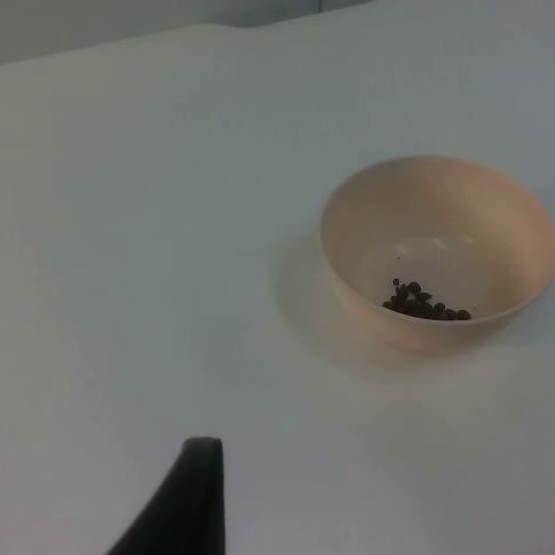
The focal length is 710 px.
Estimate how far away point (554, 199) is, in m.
0.553
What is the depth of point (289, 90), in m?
0.663
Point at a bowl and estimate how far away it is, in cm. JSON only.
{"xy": [439, 248], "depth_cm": 51.9}
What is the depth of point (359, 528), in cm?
39.6
